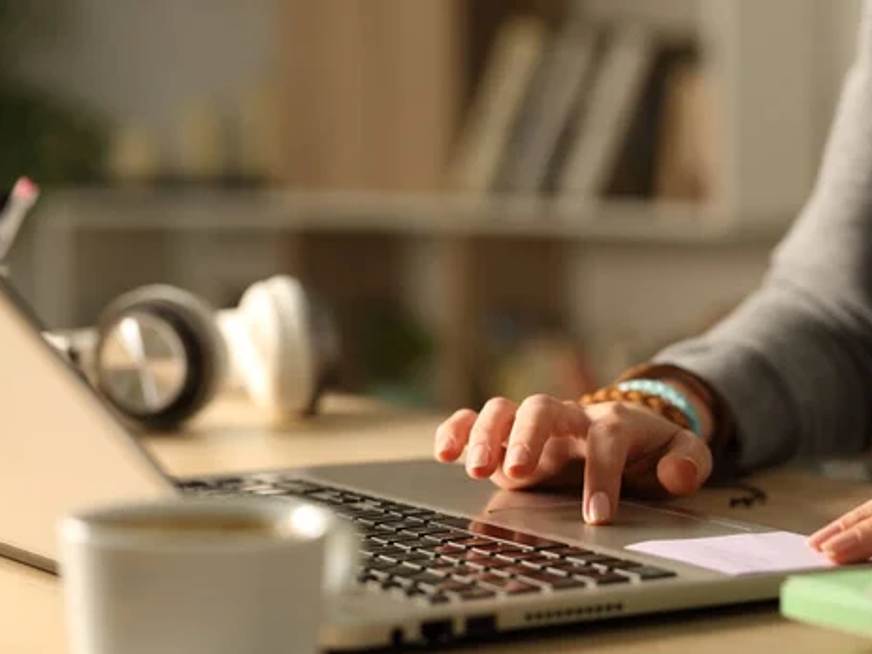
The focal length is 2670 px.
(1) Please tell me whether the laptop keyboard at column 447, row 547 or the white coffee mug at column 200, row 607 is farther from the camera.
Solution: the laptop keyboard
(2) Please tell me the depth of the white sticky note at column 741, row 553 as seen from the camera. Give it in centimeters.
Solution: 107.5 cm
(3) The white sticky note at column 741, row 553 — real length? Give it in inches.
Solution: 3.3 in
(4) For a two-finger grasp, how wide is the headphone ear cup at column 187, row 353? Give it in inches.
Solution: 3.0 in
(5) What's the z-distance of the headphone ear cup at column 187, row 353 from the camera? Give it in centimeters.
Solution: 154.4 cm
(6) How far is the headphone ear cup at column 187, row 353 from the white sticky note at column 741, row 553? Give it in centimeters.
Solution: 55.6 cm
